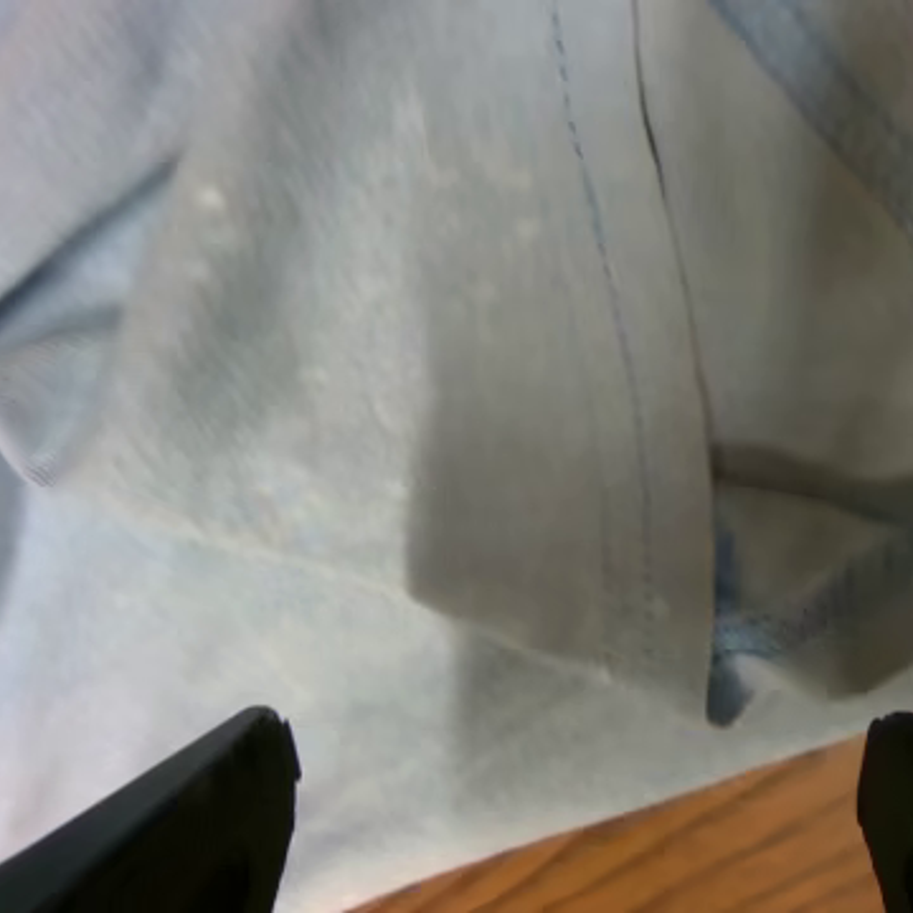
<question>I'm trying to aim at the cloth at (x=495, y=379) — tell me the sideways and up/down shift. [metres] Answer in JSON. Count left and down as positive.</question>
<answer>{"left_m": 0.012, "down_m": -0.032}</answer>
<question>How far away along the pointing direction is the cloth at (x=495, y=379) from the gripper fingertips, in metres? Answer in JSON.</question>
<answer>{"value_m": 0.039}</answer>
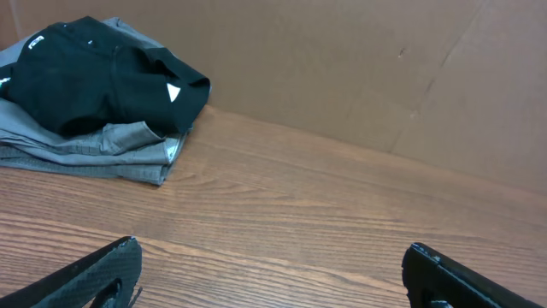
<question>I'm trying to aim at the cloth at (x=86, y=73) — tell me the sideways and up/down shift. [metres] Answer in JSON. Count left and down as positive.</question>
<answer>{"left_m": 0.231, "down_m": -0.014}</answer>
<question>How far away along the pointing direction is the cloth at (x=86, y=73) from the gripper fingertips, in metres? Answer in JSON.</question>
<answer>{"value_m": 0.275}</answer>
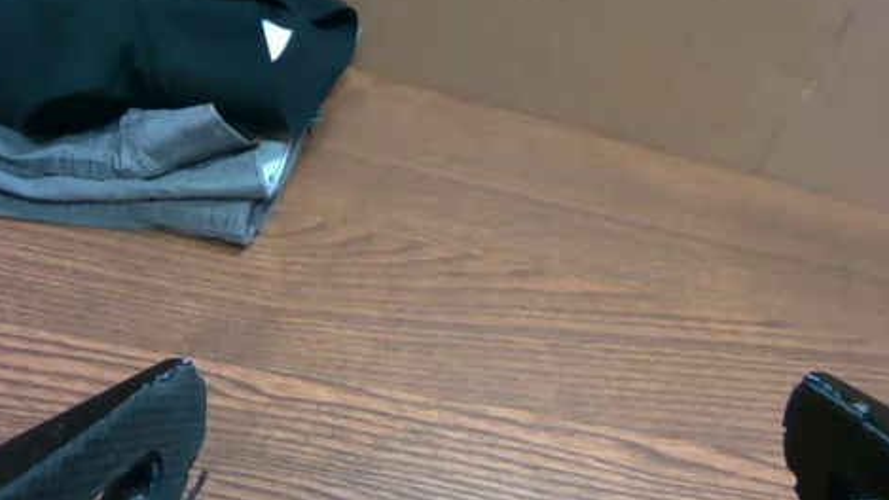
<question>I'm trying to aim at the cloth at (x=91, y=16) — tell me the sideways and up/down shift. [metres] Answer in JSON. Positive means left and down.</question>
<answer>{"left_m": 0.222, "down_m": -0.006}</answer>
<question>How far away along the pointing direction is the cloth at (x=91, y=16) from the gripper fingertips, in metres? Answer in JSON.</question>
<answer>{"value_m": 0.264}</answer>
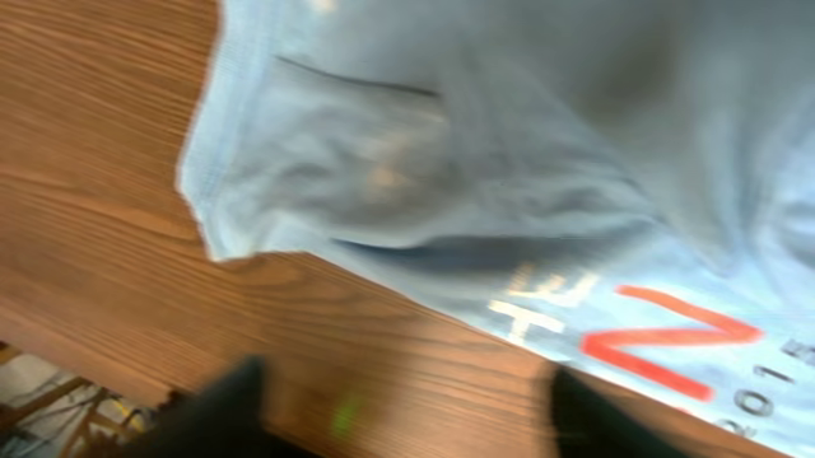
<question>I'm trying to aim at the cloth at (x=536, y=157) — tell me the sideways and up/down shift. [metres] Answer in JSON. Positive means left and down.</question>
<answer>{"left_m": -0.049, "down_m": -0.028}</answer>
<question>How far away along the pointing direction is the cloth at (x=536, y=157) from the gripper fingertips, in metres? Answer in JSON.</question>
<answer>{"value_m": 0.083}</answer>
